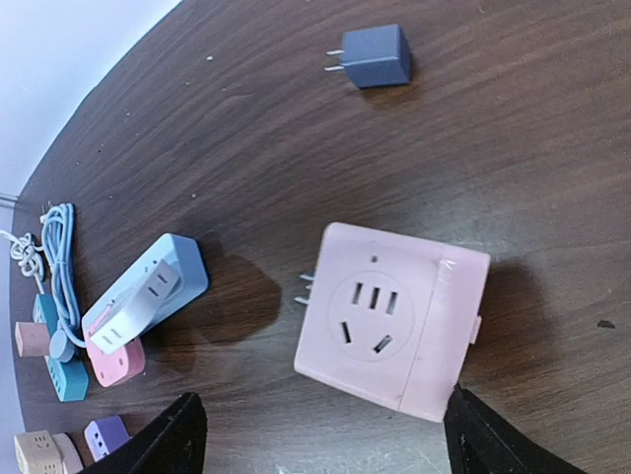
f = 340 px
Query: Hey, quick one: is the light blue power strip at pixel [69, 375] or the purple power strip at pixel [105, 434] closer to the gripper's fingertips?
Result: the purple power strip
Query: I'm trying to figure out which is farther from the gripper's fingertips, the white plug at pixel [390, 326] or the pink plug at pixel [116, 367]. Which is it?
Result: the pink plug
